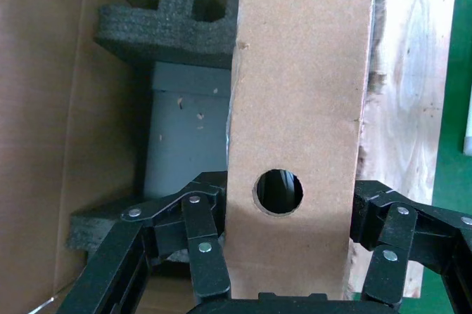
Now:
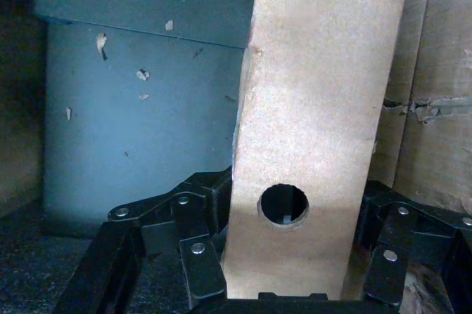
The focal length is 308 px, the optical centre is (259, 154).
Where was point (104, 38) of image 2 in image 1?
[181, 98]
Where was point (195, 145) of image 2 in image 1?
[223, 151]
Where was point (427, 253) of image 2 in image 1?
on the gripper
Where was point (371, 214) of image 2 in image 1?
on the gripper
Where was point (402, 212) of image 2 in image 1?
on the gripper
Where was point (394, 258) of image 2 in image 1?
on the gripper
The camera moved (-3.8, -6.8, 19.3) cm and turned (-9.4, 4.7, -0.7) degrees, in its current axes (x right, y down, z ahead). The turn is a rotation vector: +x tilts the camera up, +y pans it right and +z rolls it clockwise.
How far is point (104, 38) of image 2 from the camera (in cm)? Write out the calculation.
In image 1: (181, 98)
Lens distortion: small
Without the rotation = (181, 98) rotated by (9.4, -4.7, 0.7) degrees = (150, 40)
Parallax in x = 150 - 104 = 46 px
Pixels from centre = 150 - 259 = -109 px
Depth = (focal length × move right - pixels from centre × move ahead) / parallax = (308 × (-3.8) - (-109) × 19.3) / 46 = (-1170.4 - (-2103.7)) / 46 = 933.3 / 46 = 20.3 cm
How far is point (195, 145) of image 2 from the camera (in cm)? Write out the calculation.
In image 1: (223, 151)
Lens distortion: small
Without the rotation = (223, 151) rotated by (9.4, -4.7, 0.7) degrees = (197, 99)
Parallax in y = 99 - 145 = -46 px
Pixels from centre = 99 - 154 = -55 px
Depth = (focal length × move down - pixels from centre × move ahead) / parallax = (308 × (-6.8) - (-55) × 19.3) / (-46) = (-2094.4 - (-1061.5)) / (-46) = -1032.9 / (-46) = 22.5 cm
